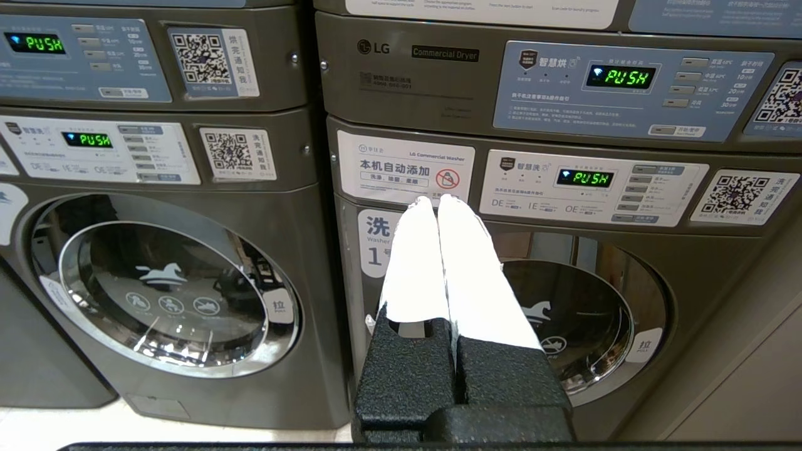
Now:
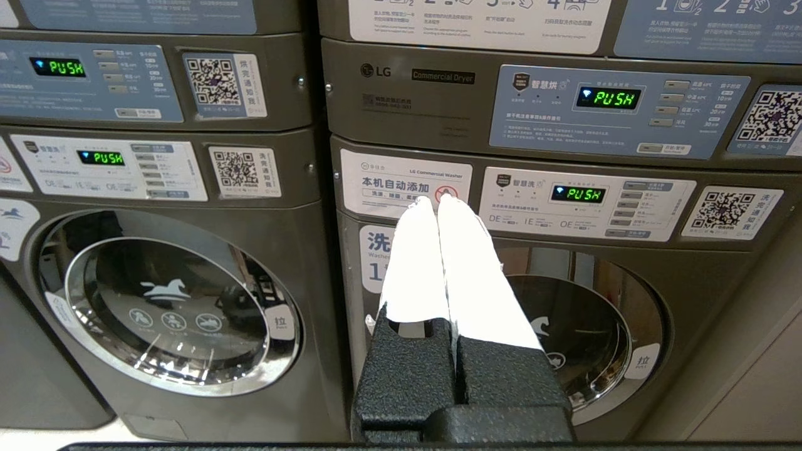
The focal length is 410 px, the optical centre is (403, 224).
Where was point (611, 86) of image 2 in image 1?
[624, 63]
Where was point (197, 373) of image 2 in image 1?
[196, 355]
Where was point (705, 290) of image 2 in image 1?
[711, 275]
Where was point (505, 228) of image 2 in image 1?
[508, 212]
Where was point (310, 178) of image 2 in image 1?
[306, 160]
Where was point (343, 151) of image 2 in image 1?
[340, 133]
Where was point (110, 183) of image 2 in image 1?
[98, 166]
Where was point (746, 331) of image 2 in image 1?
[750, 315]
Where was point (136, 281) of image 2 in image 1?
[132, 265]
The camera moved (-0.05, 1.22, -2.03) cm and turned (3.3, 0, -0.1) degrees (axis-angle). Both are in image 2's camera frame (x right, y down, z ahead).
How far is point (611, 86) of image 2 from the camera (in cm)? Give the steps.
In image 1: (624, 63)
Lens distortion: small
Corrected for the turn = (624, 63) rotated by (-3.3, 0, 0.1) degrees = (620, 90)
Disparity in x = 620 − 611 = 9 px, too small to triangulate
Estimated depth ≈ 48.5 cm
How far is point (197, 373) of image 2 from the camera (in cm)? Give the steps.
In image 1: (196, 355)
Lens distortion: small
Corrected for the turn = (196, 355) rotated by (-3.3, 0, 0.1) degrees = (192, 381)
Disparity in y = 381 − 373 = 8 px, too small to triangulate
Estimated depth ≈ 98.6 cm
